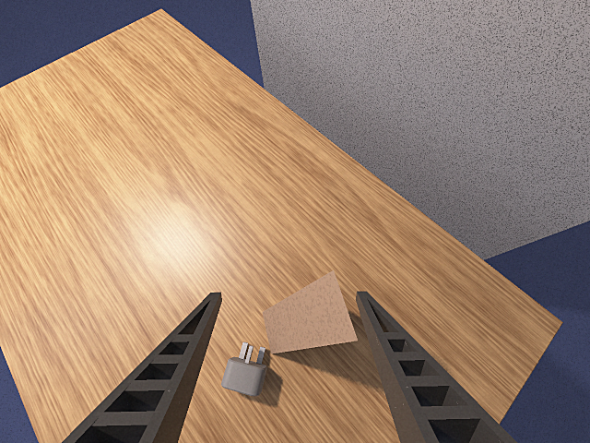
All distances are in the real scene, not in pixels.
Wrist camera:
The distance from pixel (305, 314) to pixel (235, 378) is 11.9 cm.
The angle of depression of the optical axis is 67 degrees.
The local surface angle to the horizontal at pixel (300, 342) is 63 degrees.
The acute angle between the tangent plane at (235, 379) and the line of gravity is 90 degrees.
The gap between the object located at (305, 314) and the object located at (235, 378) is 0.6 cm.
